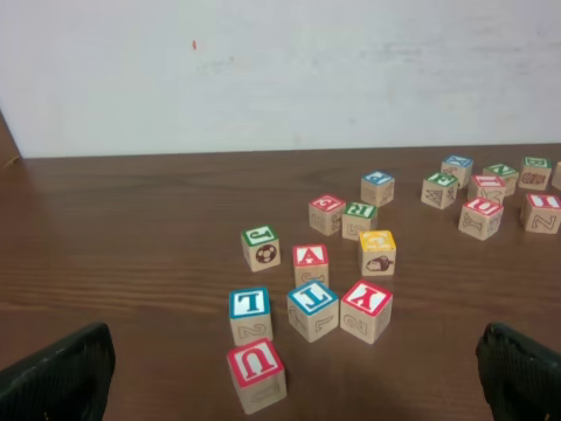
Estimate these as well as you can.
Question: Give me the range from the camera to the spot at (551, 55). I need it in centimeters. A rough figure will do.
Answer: 51 centimetres

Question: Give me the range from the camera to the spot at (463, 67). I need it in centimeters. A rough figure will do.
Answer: 53 centimetres

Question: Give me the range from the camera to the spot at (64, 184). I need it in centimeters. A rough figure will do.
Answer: 58 centimetres

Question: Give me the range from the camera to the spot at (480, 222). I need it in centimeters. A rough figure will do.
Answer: 37 centimetres

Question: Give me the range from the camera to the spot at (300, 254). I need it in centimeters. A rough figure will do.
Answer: 34 centimetres

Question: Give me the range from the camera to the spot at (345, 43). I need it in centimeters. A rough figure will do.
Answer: 53 centimetres

